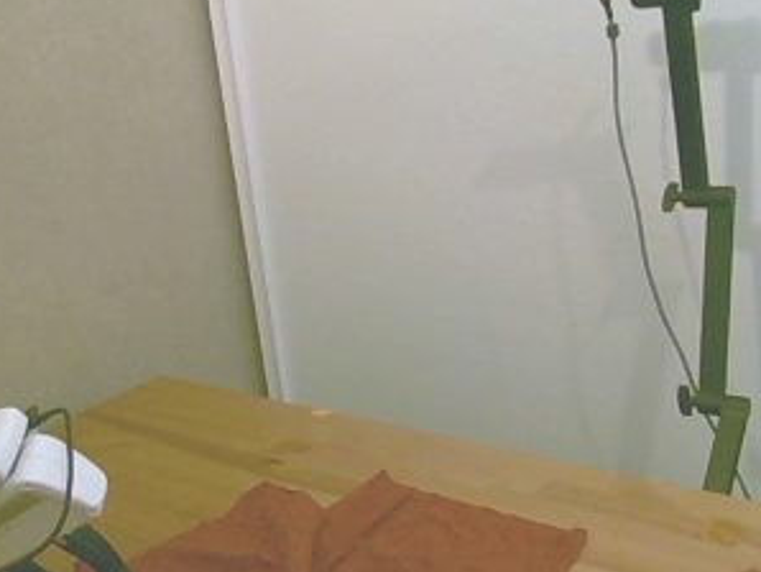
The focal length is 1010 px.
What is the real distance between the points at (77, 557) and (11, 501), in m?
0.083
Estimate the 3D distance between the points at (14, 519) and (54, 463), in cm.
6.6
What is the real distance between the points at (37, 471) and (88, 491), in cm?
4.4
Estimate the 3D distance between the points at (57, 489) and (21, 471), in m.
0.030
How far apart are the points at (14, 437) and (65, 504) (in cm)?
6.6
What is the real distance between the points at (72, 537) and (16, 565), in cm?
7.2
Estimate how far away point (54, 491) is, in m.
0.768
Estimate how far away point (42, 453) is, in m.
0.776
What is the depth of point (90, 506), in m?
0.784
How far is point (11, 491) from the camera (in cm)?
77.2
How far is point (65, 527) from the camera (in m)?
0.802
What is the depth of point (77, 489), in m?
0.778
